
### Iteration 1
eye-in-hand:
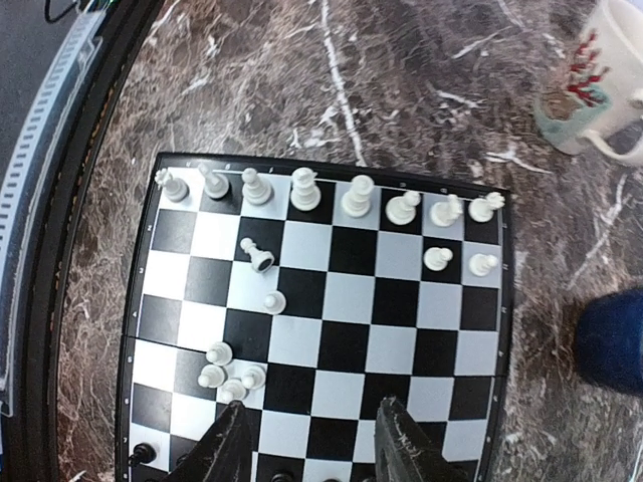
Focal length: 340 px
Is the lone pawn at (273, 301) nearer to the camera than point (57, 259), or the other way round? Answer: the lone pawn at (273, 301)
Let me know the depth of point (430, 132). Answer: approx. 0.267 m
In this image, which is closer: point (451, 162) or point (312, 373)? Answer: point (312, 373)
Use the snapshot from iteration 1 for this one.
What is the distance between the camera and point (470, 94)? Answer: approx. 0.277 m

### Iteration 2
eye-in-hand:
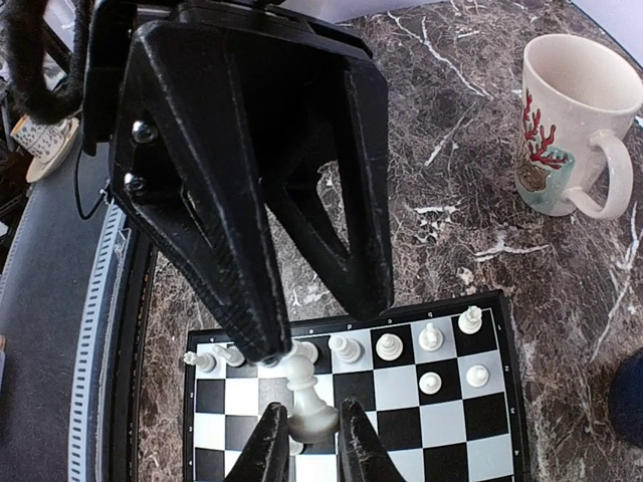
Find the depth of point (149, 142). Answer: approx. 0.084 m
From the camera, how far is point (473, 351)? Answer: approx. 0.224 m
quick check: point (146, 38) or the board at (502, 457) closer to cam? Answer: point (146, 38)
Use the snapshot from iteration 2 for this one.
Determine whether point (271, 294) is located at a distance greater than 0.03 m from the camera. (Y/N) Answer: Y

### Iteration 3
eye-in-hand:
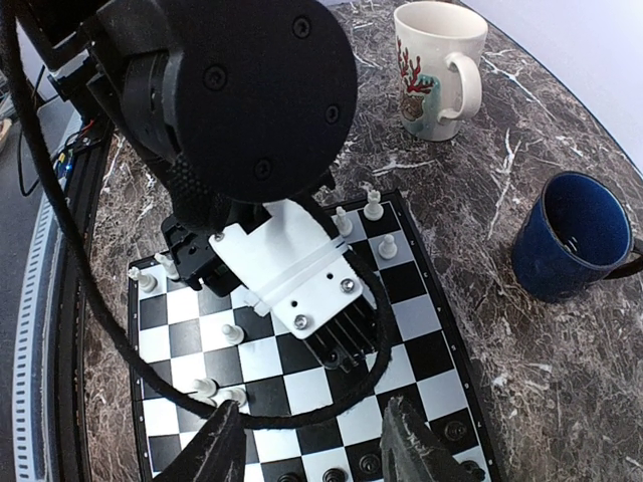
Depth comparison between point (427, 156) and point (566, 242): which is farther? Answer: point (427, 156)
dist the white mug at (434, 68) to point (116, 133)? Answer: approx. 0.470 m
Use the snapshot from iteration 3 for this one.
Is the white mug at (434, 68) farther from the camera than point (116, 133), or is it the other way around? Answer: point (116, 133)
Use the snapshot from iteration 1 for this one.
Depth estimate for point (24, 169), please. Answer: approx. 0.258 m
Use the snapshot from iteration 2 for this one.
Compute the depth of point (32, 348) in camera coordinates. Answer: approx. 0.391 m
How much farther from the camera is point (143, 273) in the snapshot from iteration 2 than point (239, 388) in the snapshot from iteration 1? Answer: 0.181 m
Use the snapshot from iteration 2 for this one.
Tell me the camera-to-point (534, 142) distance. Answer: approx. 0.212 m
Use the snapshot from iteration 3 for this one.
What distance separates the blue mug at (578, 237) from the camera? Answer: approx. 0.250 m
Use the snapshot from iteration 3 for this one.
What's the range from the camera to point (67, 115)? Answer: approx. 0.543 m
